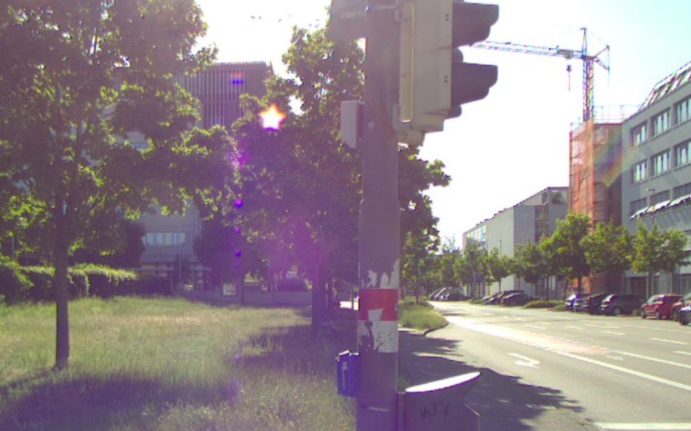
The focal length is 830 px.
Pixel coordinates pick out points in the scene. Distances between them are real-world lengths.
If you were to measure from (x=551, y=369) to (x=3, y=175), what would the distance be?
1192cm

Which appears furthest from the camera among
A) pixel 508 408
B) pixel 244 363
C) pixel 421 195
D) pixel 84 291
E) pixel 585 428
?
pixel 84 291

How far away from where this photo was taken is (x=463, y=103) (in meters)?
4.34

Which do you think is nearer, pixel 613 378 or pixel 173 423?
pixel 173 423

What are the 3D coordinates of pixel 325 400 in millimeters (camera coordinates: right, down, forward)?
(-250, 2108, 9717)

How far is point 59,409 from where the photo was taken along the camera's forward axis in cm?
824

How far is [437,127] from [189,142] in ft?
44.1

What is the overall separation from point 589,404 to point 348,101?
9.74m

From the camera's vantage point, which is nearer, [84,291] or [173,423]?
[173,423]

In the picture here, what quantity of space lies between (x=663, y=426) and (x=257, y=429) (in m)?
5.42

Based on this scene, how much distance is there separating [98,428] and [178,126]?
914 cm

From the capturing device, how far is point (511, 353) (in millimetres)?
23058

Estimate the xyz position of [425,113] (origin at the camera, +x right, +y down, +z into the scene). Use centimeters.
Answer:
(35, -44, 391)

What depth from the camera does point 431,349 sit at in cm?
2200

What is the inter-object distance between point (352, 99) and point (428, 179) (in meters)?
18.8

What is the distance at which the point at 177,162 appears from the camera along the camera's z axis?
1615 centimetres

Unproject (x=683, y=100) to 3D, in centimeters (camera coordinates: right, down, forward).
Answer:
(2838, -921, 7672)

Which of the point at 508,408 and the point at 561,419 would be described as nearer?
the point at 561,419

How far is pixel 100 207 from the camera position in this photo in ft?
51.0

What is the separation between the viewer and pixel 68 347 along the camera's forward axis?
18.8 m

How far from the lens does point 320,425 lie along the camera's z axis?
8421 mm

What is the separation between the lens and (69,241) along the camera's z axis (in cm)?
1517

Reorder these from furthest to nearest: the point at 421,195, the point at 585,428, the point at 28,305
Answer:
1. the point at 28,305
2. the point at 421,195
3. the point at 585,428
